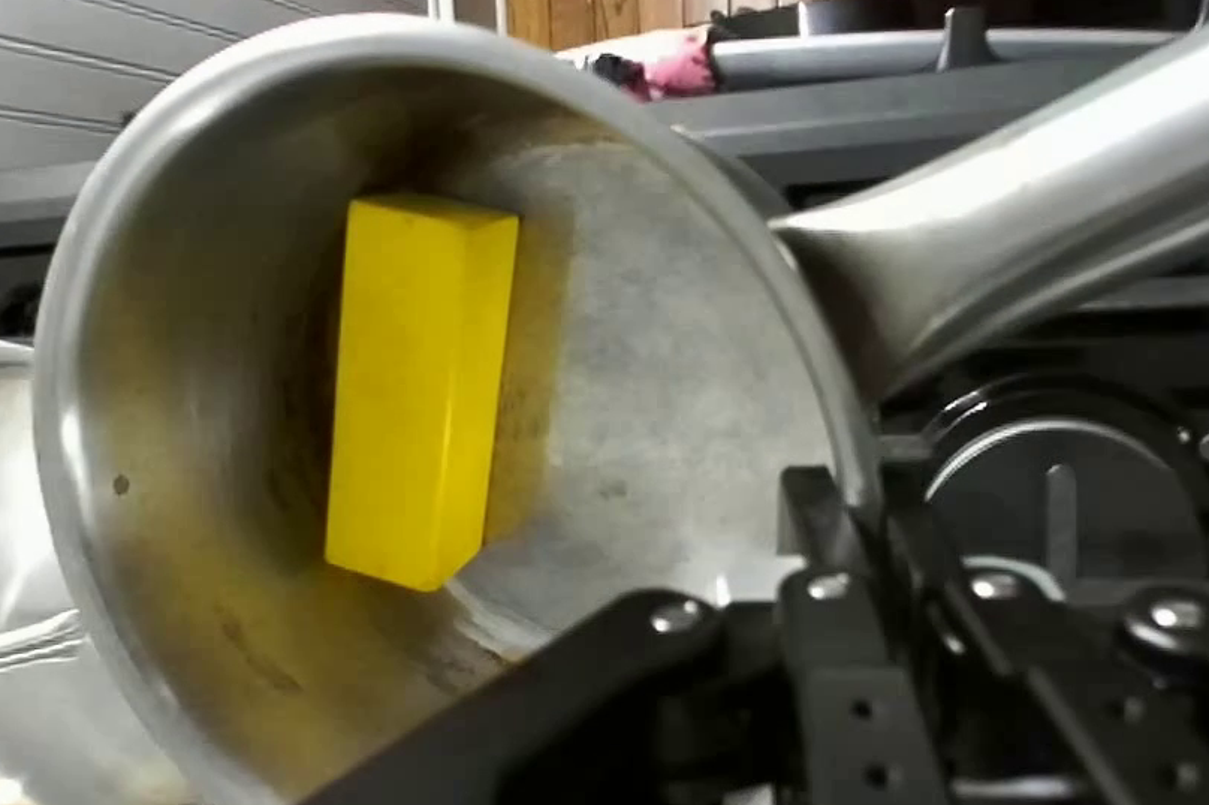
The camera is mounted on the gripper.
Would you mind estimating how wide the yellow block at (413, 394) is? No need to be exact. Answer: ~0.03 metres
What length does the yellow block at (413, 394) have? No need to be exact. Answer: ~0.08 metres
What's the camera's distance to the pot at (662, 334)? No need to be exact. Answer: ~0.22 metres
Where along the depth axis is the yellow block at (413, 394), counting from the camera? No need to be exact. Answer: ~0.22 metres
